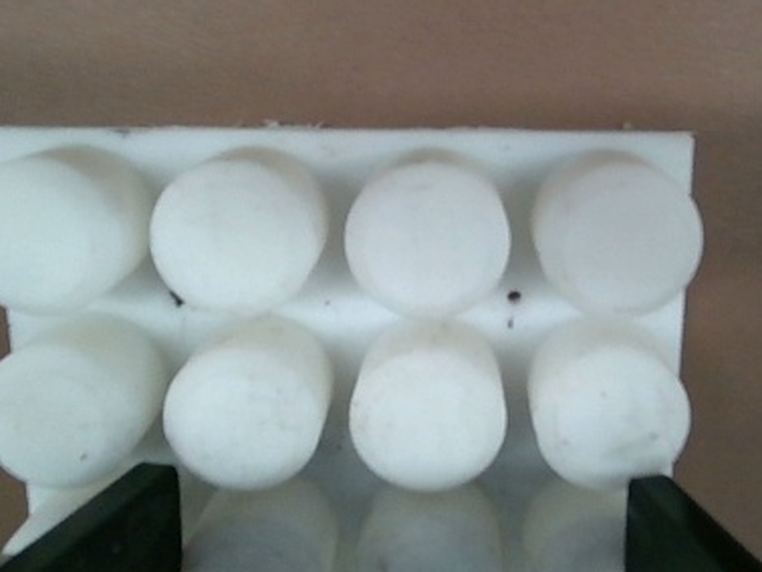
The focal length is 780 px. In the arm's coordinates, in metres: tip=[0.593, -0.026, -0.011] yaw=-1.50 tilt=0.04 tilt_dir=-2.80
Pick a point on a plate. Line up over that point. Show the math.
Plate: at (428, 148)
Where the gripper would land: (415, 462)
Gap right in the picture ≈ 0.004 m
Gap up in the picture ≈ 0.069 m
Picture right, in the arm's axes = (cos(yaw), sin(yaw)) = (cos(-1.50), sin(-1.50)) = (0.071, -0.997)
Picture up, in the arm's axes = (-sin(yaw), cos(yaw)) = (0.997, 0.071)
Move = gap right × picture right + gap up × picture up = 0.004 × (0.071, -0.997) + 0.069 × (0.997, 0.071) = (0.069, 0.001) m
Goal = tip + move = (0.593, -0.026) + (0.069, 0.001) = (0.662, -0.025) m
Length of the move = √(0.069² + 0.001²) = 0.069 m
Already lined up (within 0.02 m)? 0.069 ≥ 0.02, so no
